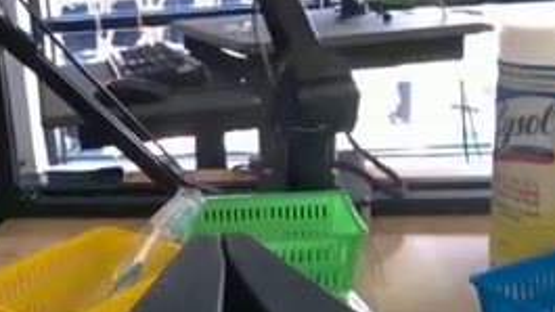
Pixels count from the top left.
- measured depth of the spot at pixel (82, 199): 79 centimeters
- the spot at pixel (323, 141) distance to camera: 72 centimeters
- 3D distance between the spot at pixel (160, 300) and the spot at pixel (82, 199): 75 centimeters
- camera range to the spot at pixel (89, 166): 91 centimeters
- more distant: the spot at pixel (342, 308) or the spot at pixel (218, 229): The spot at pixel (218, 229)
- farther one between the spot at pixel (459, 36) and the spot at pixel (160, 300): The spot at pixel (459, 36)
